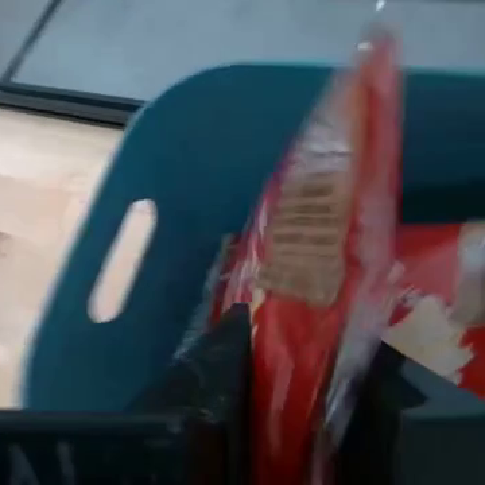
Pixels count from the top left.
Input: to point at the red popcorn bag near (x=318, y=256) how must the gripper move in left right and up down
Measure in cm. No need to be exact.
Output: 0 cm right, 3 cm up.
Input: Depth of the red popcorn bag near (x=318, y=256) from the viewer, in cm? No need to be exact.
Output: 7 cm.
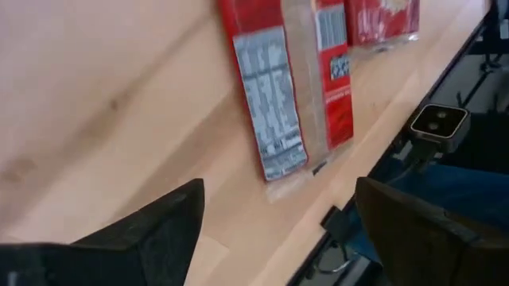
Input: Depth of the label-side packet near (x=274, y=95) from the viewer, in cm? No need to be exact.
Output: 18 cm.
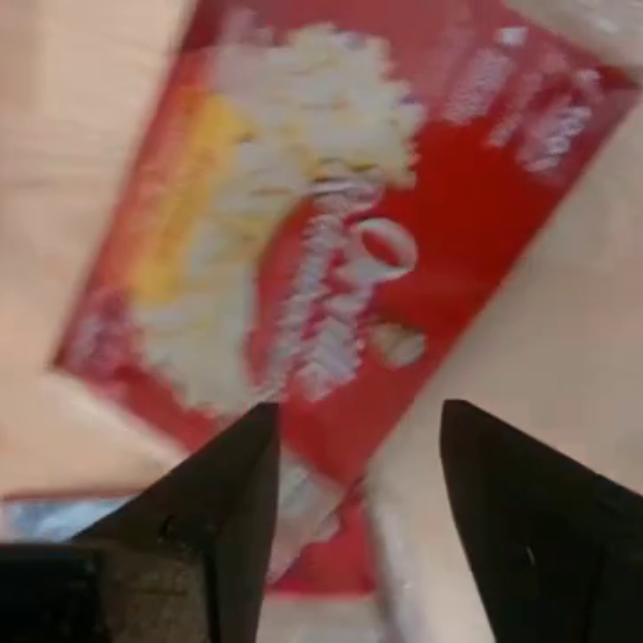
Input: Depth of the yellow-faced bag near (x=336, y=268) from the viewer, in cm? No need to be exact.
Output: 15 cm.
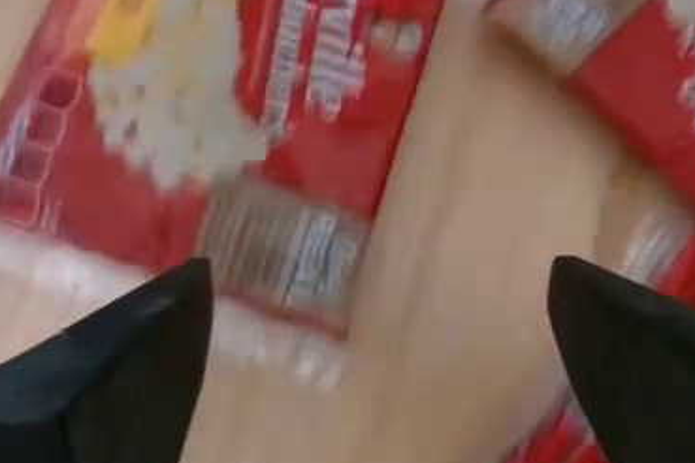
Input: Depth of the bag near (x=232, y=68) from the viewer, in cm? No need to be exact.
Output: 16 cm.
